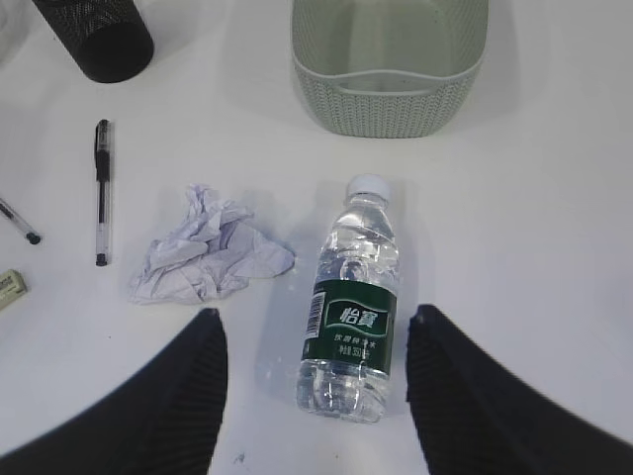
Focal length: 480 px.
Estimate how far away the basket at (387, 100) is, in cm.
35.3
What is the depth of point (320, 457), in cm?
33.3
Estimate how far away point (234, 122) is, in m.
0.466
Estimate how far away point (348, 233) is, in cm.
35.2
